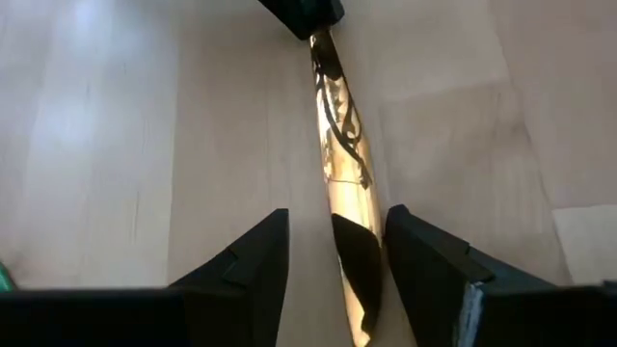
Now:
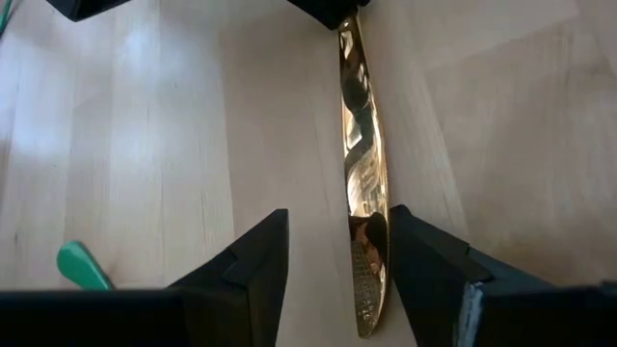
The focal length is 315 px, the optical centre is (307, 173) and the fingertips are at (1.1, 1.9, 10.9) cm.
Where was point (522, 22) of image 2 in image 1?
[465, 74]
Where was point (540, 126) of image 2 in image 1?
[468, 168]
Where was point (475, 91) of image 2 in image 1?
[421, 128]
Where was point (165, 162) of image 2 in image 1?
[98, 150]
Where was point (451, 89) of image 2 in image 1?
[402, 121]
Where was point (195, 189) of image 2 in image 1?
[130, 182]
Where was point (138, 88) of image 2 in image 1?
[78, 63]
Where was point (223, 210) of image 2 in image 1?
[159, 206]
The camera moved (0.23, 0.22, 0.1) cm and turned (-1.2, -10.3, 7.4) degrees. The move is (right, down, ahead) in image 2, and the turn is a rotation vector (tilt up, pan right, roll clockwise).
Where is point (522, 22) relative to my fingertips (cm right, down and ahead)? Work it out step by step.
Same point in image 1: (465, 74)
Lens distortion: small
Without the rotation = (465, 74) rotated by (1.2, 10.3, -7.4) degrees = (528, 29)
Disparity in y = 29 − 22 = 7 px, too small to triangulate
Estimated depth ≈ 9.9 cm
Right of the camera = (x − centre x) × depth / focal length = (522 − 307) × 9.9 / 315 = 6.8 cm
Down from the camera = (y − centre y) × depth / focal length = (22 − 173) × 9.9 / 315 = -4.7 cm
Offset = (right, down, depth) − fingertips = (6.8, -4.7, 9.9) − (1.1, 1.9, 10.9) = (5.7, -6.6, -1.0) cm
Would the fingertips close on that exact spot? no
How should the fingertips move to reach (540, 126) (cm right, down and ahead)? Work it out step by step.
Same point in image 1: (468, 168)
Lens distortion: small
Without the rotation = (468, 168) rotated by (1.2, 10.3, -7.4) degrees = (545, 133)
Disparity in y = 133 − 126 = 7 px, too small to triangulate
Estimated depth ≈ 9.1 cm
Right of the camera = (x − centre x) × depth / focal length = (540 − 307) × 9.1 / 315 = 6.7 cm
Down from the camera = (y − centre y) × depth / focal length = (126 − 173) × 9.1 / 315 = -1.4 cm
Offset = (right, down, depth) − fingertips = (6.7, -1.4, 9.1) − (1.1, 1.9, 10.9) = (5.6, -3.3, -1.8) cm
Would the fingertips close on that exact spot? no
